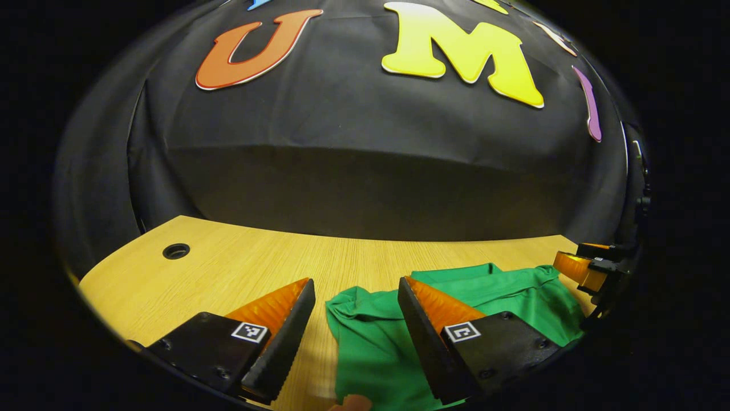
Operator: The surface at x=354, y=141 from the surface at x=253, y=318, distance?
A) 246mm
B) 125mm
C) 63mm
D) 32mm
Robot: A) 246mm
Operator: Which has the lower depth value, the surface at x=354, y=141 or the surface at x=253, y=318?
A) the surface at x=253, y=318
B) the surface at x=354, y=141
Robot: A) the surface at x=253, y=318
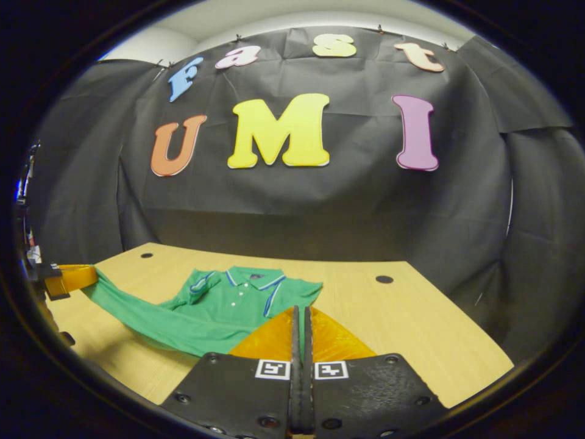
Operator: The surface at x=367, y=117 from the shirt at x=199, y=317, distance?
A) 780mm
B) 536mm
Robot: A) 780mm
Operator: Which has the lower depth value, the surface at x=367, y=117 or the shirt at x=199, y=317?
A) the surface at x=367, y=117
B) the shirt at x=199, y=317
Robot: B) the shirt at x=199, y=317
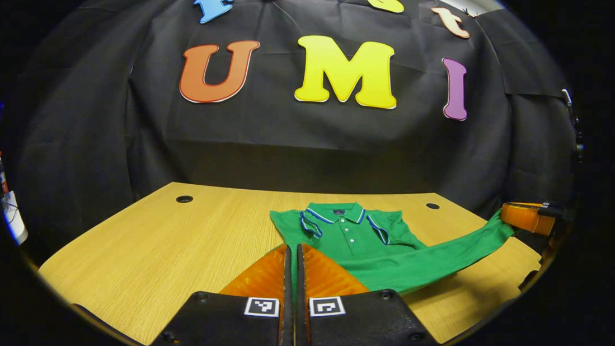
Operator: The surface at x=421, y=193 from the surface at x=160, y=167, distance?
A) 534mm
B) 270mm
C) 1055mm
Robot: C) 1055mm
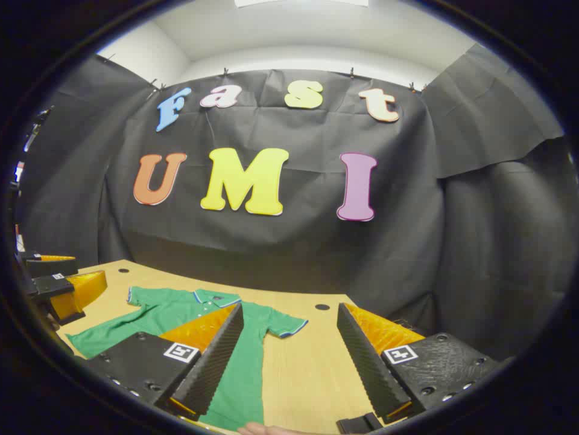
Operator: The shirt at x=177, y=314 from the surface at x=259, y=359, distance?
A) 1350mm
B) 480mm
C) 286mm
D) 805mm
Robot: C) 286mm
